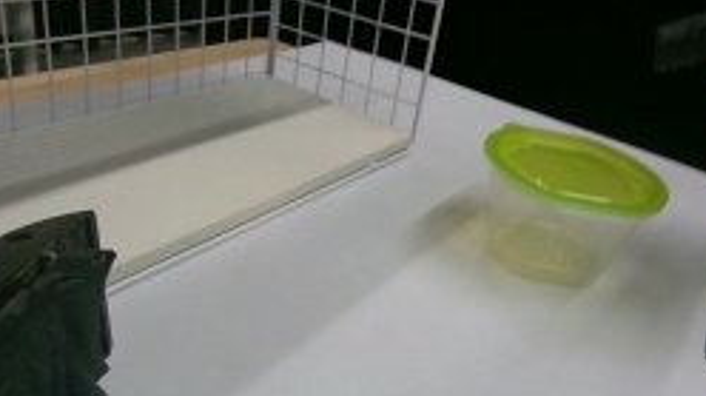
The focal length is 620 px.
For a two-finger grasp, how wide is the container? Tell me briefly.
Around 8.0 cm across.
